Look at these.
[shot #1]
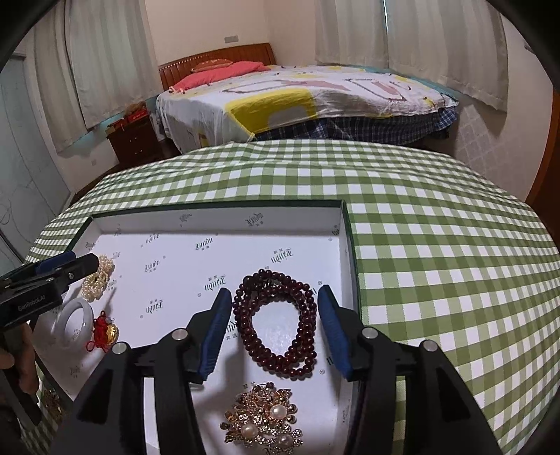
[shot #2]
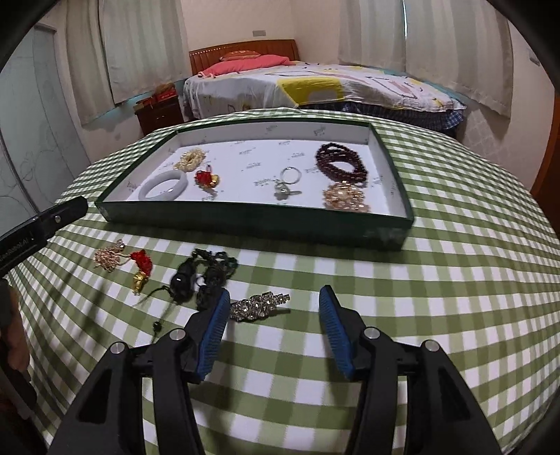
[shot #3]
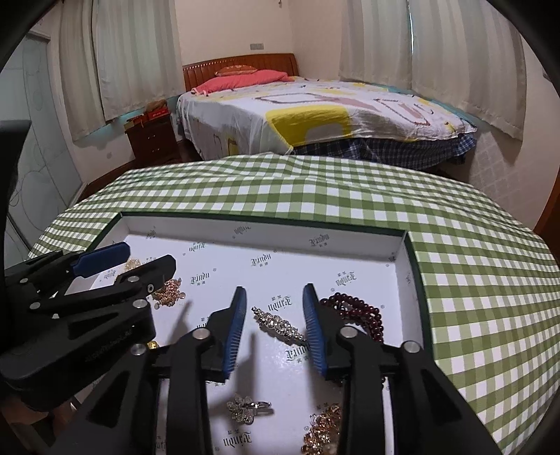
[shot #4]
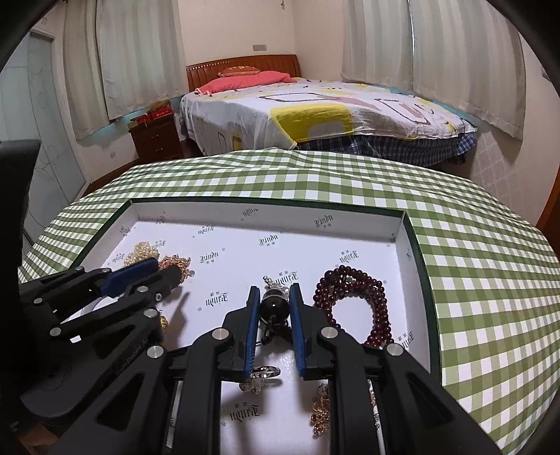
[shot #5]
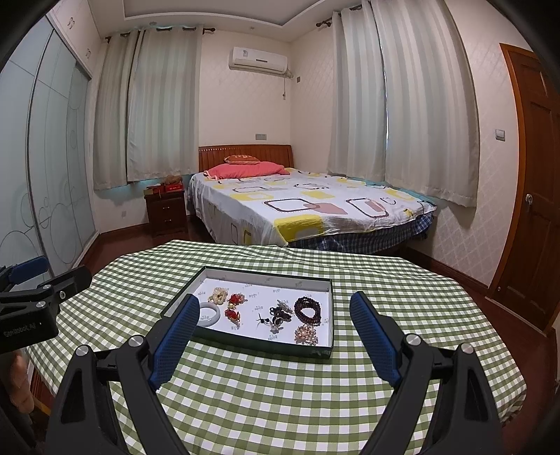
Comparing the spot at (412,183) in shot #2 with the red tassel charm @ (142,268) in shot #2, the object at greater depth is the spot at (412,183) in shot #2.
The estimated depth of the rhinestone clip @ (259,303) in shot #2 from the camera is 0.128 m.
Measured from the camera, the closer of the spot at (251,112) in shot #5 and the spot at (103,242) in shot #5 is the spot at (103,242) in shot #5.
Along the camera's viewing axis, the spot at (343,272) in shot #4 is 0.150 m out.
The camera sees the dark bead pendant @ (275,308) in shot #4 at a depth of 0.112 m.
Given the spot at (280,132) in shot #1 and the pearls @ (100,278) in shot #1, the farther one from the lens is the spot at (280,132) in shot #1.
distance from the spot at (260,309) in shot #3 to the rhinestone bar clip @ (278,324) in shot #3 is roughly 0.020 m
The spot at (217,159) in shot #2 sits 0.277 m from the camera.
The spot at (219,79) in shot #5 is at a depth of 2.156 m.
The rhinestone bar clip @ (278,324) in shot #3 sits 0.145 m from the camera.
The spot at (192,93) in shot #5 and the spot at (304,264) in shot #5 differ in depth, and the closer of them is the spot at (304,264) in shot #5.
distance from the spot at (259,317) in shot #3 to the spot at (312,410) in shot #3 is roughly 0.076 m
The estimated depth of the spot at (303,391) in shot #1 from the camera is 0.104 m.
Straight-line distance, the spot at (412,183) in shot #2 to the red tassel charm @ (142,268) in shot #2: 0.289 m.
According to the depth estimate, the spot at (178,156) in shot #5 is 2.229 m from the camera.
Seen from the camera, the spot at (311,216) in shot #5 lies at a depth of 0.849 m.
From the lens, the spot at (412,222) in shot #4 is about 0.207 m away.
